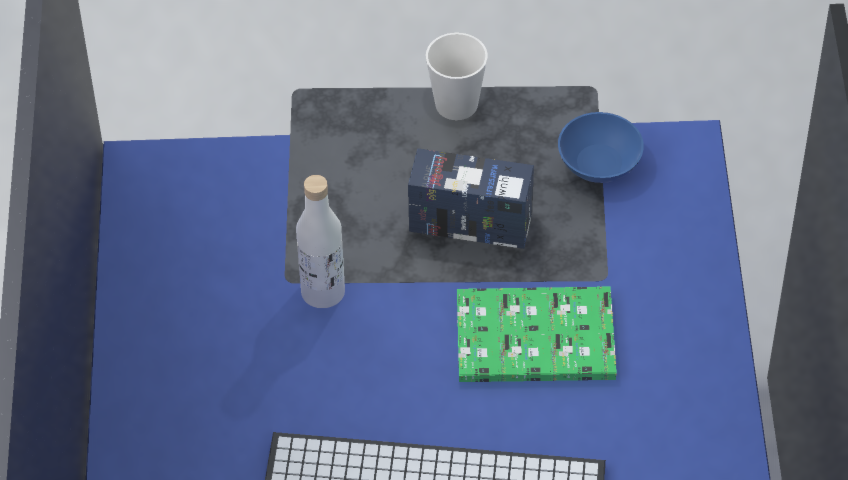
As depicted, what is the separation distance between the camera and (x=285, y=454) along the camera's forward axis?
3.308 m

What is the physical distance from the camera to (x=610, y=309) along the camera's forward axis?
3446mm

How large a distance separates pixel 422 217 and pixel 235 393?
14.37 inches

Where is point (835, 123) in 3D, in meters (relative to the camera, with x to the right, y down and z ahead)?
(0.561, -0.159, 3.488)

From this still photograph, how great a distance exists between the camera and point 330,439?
332.5 cm

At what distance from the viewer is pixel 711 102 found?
4579 millimetres

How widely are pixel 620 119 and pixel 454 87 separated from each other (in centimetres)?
24.0

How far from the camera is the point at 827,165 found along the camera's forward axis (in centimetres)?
356.3

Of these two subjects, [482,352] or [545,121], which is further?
[545,121]

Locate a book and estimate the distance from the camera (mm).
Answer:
[535,334], 3422 mm

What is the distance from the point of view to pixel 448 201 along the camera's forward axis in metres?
3.480

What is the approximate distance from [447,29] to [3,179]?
854mm

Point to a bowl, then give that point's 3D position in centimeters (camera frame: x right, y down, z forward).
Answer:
(600, 146), at (25.1, -13.3, 363.6)

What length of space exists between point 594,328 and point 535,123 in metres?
0.381

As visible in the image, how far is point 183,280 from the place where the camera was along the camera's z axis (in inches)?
137.94

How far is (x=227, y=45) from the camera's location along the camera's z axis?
4.675m

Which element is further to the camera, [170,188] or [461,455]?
[170,188]

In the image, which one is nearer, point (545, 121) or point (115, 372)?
point (115, 372)

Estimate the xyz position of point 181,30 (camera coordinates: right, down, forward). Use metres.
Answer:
(-0.445, -0.385, 4.699)
